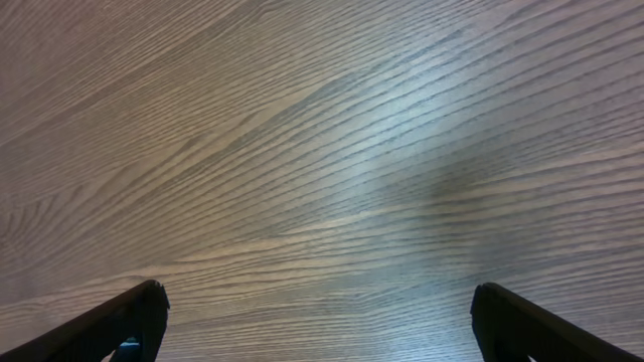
Which is closest to the camera between pixel column 248, row 300 and pixel column 538, row 72? pixel column 538, row 72
What depth does the camera see pixel column 405, row 92 at? Roughly is fine. Don't use digits. twenty-seven centimetres
What's the distance from my viewpoint to pixel column 379, row 179? Roughly is fine. Don't use digits. twenty-nine centimetres
Work out how far pixel column 612, row 25 is from the camera's viewpoint. Roughly is fine. Don't use digits. twenty-two centimetres
